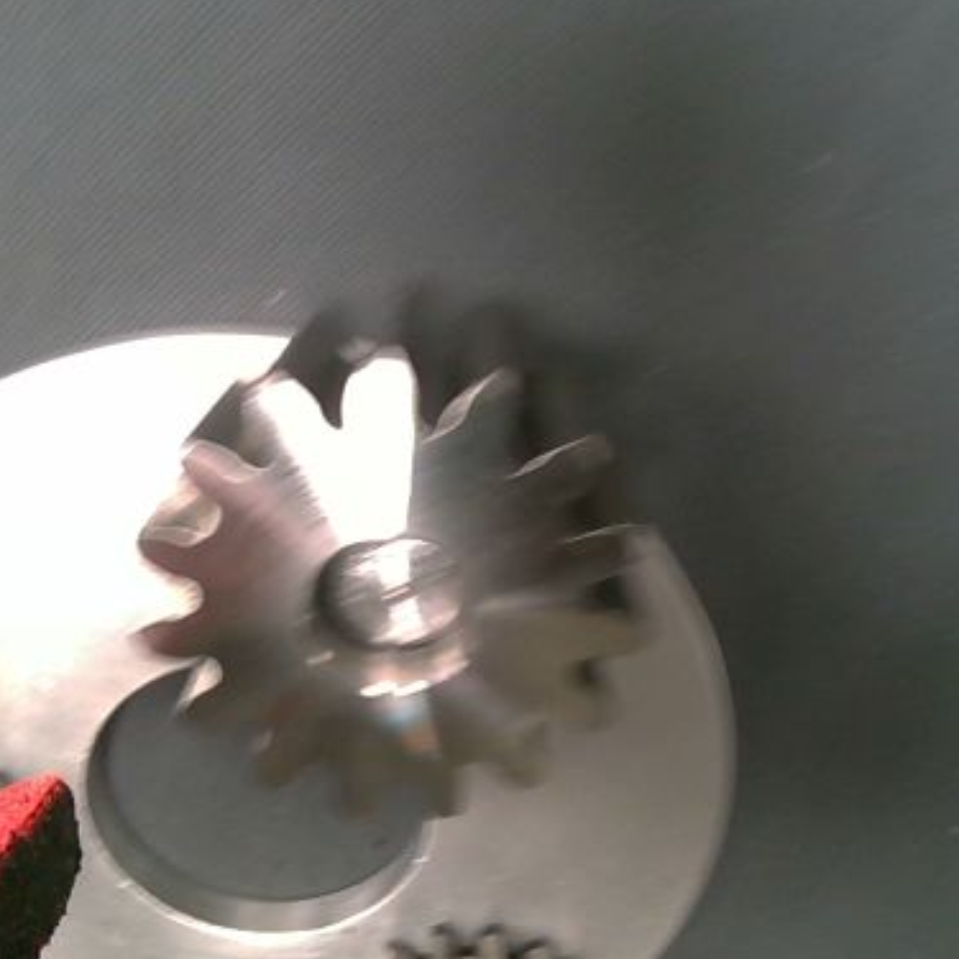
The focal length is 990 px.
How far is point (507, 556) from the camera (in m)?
0.102
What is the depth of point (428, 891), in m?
0.152
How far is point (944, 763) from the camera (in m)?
0.150
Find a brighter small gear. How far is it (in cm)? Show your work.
Pixel: (400, 622)
Edge pixels: (383, 351), (395, 777)
Apparent size = sqrt((395 - 383)**2 + (777 - 351)**2) = 426 px
True size ~ 4.8 cm
Depth = focal length * true size / apparent size = 990 * 4.8 / 426 = 11.2 cm
